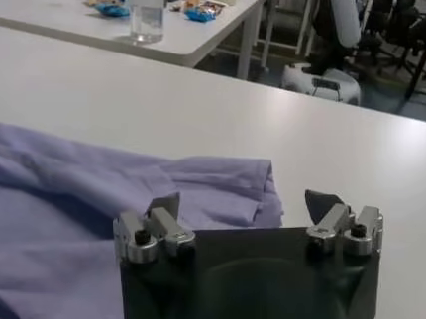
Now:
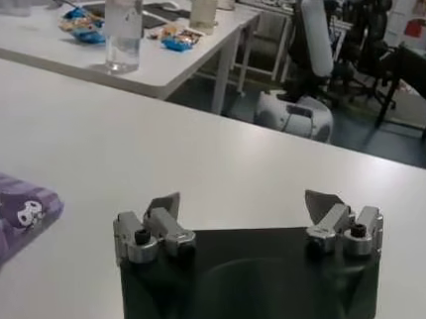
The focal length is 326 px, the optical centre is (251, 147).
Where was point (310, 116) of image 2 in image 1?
[337, 89]
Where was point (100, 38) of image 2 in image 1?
[124, 11]
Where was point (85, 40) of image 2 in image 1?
[109, 13]
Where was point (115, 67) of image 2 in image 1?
[140, 38]
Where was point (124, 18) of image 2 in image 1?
out of view
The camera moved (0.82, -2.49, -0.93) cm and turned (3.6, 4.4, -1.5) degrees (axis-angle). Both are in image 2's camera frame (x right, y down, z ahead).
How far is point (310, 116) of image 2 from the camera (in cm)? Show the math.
In image 1: (337, 89)
Lens distortion: small
With the camera's turn undone = (337, 89) rotated by (-3.6, -4.4, 1.5) degrees = (311, 113)
Disparity in y = 113 - 116 = -3 px, too small to triangulate
Depth by eye ≈ 223.8 cm
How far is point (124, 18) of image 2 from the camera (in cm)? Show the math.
In image 1: out of view, so can't triangulate
Depth by eye ≈ 62.6 cm
